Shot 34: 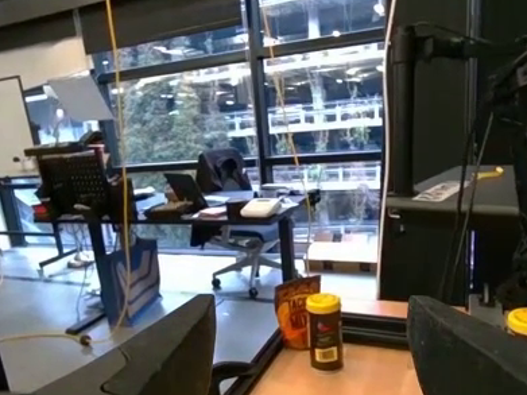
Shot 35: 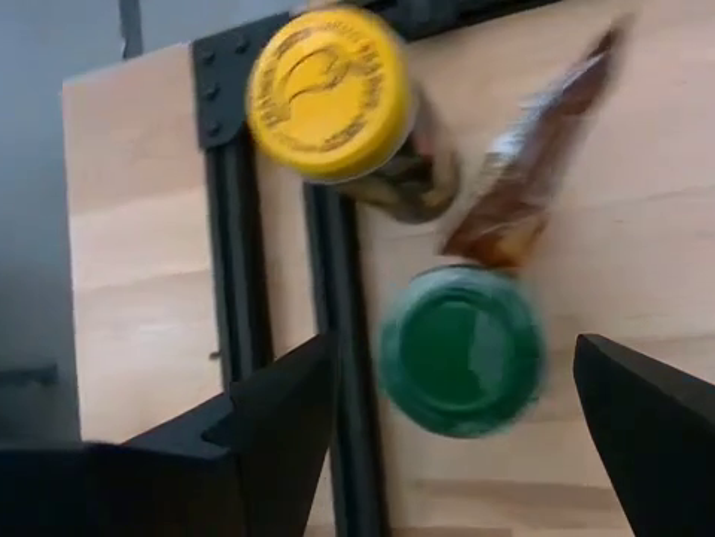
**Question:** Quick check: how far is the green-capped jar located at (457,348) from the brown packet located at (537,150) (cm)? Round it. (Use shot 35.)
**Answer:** Around 6 cm, point to point.

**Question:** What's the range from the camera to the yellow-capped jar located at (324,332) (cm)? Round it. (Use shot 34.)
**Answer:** I'd say 62 cm.

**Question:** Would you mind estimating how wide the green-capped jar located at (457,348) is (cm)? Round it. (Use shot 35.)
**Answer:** Close to 4 cm.

